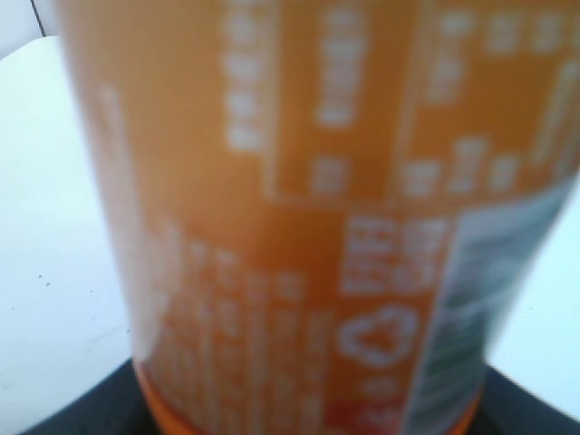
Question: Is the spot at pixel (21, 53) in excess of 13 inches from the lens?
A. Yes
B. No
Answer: A

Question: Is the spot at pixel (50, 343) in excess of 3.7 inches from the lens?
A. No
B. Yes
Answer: B

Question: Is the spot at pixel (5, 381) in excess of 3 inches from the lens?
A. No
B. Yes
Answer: B

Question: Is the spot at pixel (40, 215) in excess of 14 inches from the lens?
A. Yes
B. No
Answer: B

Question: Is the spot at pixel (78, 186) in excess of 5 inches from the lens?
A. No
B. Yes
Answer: B

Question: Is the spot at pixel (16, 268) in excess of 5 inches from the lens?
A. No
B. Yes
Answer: B

